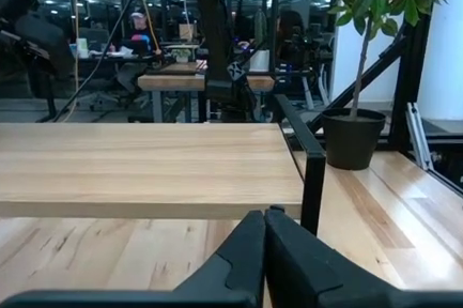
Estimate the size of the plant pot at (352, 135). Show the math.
Physical span ≈ 9.4 cm
Opposite edges: (325, 139), (377, 139)
Span in the image = 377 − 325 = 52 px
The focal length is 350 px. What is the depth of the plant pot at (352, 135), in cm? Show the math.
Depth = focal length × physical span / span in the image = 350 × 9.4 / 52 = 63.3 cm
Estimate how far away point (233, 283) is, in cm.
6.1
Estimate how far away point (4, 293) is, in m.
0.333
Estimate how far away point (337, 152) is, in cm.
64.6
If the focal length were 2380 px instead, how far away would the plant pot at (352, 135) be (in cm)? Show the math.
Depth = focal length × physical span / span in the image = 2380 × 9.4 / 52 = 430.2 cm
